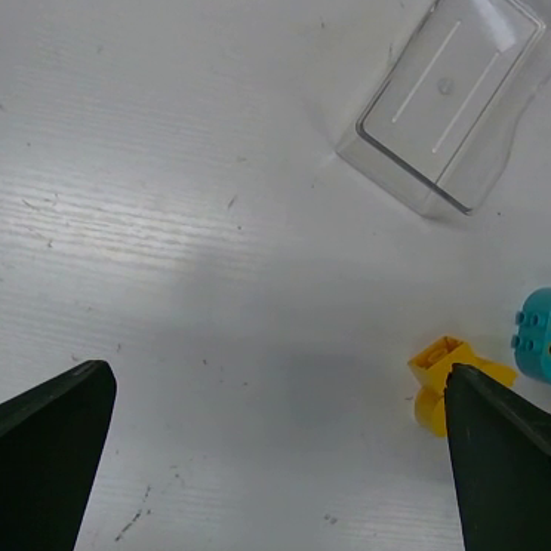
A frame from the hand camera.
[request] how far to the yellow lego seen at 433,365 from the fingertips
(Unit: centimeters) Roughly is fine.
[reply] 22 centimeters, roughly.
